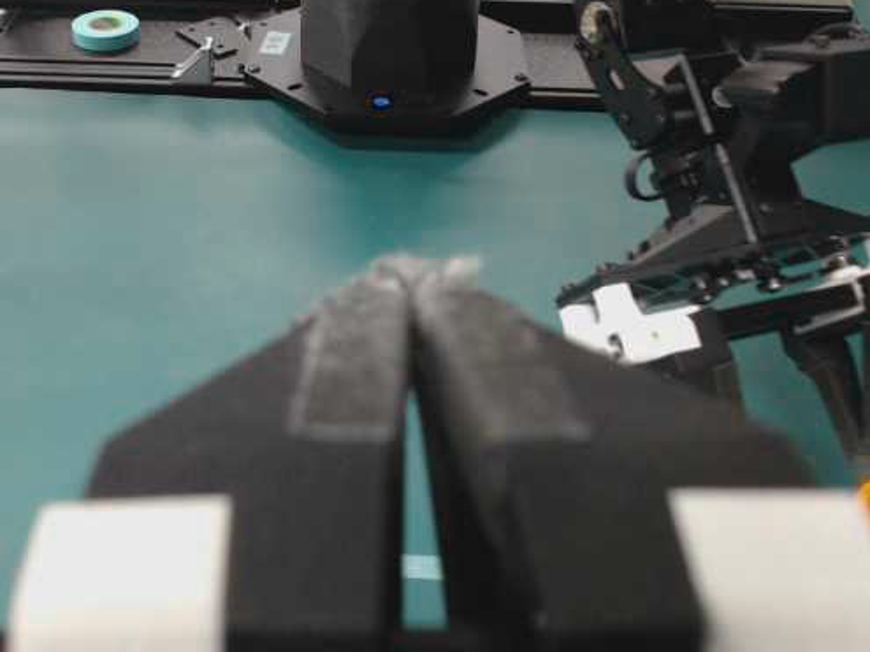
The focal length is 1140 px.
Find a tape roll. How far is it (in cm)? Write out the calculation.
Position in the image: (108, 30)
Edges: (71, 31), (139, 31)
Apparent span = 139 - 71 = 68 px
Actual span ≈ 5.0 cm
Distance = focal length · actual span / apparent span = 1140 · 5.0 / 68 = 83.8 cm
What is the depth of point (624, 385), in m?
0.08
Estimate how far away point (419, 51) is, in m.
0.74
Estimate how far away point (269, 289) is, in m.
0.61
